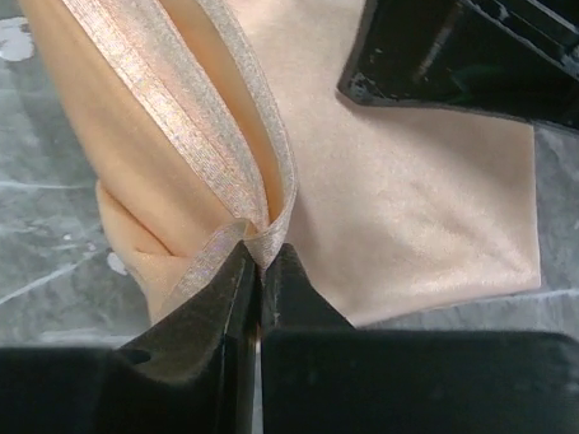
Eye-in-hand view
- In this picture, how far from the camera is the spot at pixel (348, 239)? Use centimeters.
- Around 21.8 centimeters.
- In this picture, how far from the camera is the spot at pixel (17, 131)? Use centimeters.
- Around 17.3 centimeters.
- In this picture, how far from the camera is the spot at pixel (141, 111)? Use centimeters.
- Around 15.5 centimeters.
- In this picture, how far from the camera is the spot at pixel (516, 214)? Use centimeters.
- Around 25.0 centimeters.
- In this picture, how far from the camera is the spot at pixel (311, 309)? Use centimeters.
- Around 9.7 centimeters.
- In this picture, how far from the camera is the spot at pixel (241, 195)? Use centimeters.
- Around 15.0 centimeters.
